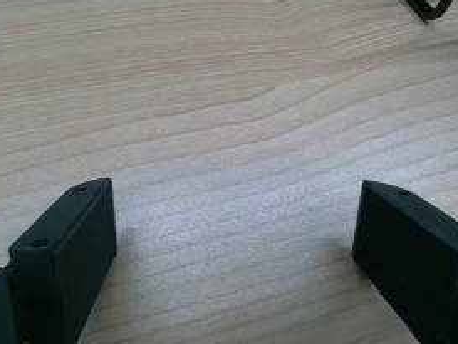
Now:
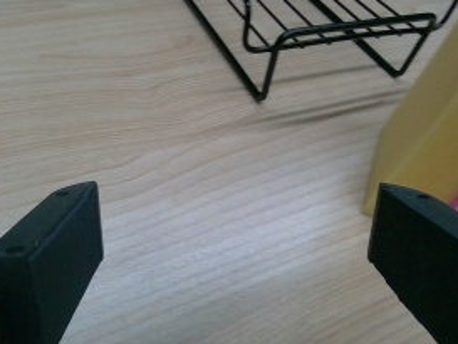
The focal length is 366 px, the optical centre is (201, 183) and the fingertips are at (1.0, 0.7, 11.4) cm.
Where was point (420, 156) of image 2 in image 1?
out of view
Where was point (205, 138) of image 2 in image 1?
[357, 68]
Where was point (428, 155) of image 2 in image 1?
out of view
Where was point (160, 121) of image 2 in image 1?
[295, 44]
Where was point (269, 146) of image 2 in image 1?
[447, 82]
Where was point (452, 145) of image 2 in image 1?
out of view
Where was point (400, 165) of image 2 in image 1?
out of view
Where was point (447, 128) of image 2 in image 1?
out of view
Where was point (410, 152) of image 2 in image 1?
out of view
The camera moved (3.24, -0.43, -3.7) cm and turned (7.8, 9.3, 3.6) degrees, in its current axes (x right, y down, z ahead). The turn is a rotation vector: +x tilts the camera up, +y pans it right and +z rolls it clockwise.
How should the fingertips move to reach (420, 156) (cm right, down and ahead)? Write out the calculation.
Match in image 1: out of view, so can't triangulate
Depth by eye ~ 13.9 cm
Right of the camera = (x - centre x) * depth / focal length = (420 - 201) * 13.9 / 366 = 8.3 cm
Down from the camera = (y - centre y) * depth / focal length = (156 - 183) * 13.9 / 366 = -1.0 cm
Offset = (right, down, depth) - fingertips = (8.3, -1.0, 13.9) - (1.0, 0.7, 11.4) = (7.3, -1.7, 2.5) cm
Between the fingers? no
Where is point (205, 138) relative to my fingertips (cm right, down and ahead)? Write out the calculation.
Match in image 1: (357, 68)
Lens distortion: small
Without the rotation = (357, 68) rotated by (-7.8, -9.3, -3.6) degrees = (282, 118)
Parallax in x = 282 - 205 = 77 px
Pixels from centre = 282 - 201 = 81 px
Depth = (focal length * move right - pixels from centre * move ahead) / parallax = (366 * 3.24 - 81 * (-3.7)) / 77 = (1185.84 - (-299.7)) / 77 = 1485.54 / 77 = 19.3 cm
Right of the camera = (x - centre x) * depth / focal length = (205 - 201) * 19.3 / 366 = 0.2 cm
Down from the camera = (y - centre y) * depth / focal length = (138 - 183) * 19.3 / 366 = -2.4 cm
Offset = (right, down, depth) - fingertips = (0.2, -2.4, 19.3) - (1.0, 0.7, 11.4) = (-0.8, -3.1, 7.9) cm
Between the fingers? no
